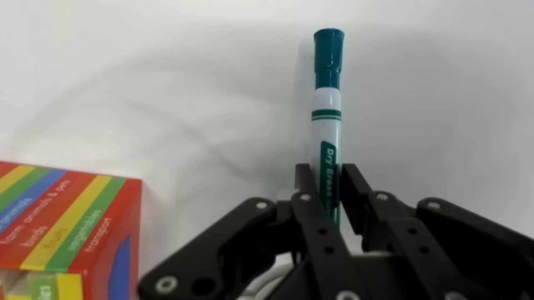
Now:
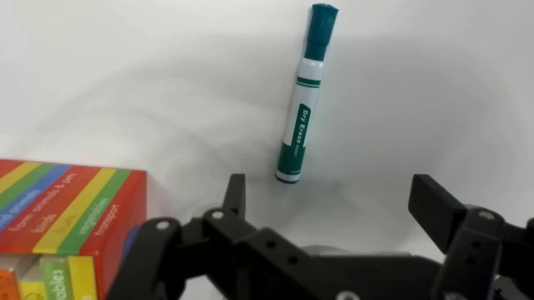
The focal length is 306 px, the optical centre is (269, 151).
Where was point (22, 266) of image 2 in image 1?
[9, 280]
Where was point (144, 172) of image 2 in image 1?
[139, 181]
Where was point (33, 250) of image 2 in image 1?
[21, 266]
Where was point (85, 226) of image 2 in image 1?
[75, 241]
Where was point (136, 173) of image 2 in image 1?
[131, 182]
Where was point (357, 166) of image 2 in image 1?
hidden
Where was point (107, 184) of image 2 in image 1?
[100, 194]
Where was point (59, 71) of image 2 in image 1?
[59, 77]
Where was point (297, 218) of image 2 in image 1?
hidden
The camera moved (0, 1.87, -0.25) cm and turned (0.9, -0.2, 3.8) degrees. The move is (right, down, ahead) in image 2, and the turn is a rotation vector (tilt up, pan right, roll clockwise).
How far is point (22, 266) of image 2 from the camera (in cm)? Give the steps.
In image 1: (9, 280)
Lens distortion: small
Corrected for the turn = (9, 280) rotated by (-0.9, 0.2, -3.8) degrees = (18, 302)
Disparity in y = 302 - 266 = 36 px
Pixels from centre = 302 - 151 = 151 px
Depth = (focal length * move down - pixels from centre * move ahead) / disparity = (306 * 1.87 - 151 * (-0.25)) / 36 = (572.22 - (-37.75)) / 36 = 609.97 / 36 = 16.9 cm
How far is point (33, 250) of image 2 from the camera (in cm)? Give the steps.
In image 1: (21, 266)
Lens distortion: small
Corrected for the turn = (21, 266) rotated by (-0.9, 0.2, -3.8) degrees = (30, 287)
Disparity in y = 287 - 250 = 37 px
Pixels from centre = 287 - 151 = 136 px
Depth = (focal length * move down - pixels from centre * move ahead) / disparity = (306 * 1.87 - 136 * (-0.25)) / 37 = (572.22 - (-34)) / 37 = 606.22 / 37 = 16.4 cm
